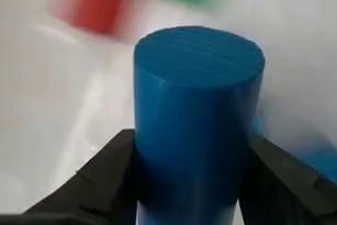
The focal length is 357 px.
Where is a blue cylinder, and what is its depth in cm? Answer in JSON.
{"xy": [198, 139], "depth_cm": 7.3}
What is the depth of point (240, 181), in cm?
9.5
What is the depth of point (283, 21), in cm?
17.4
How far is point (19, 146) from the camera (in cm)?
21.2
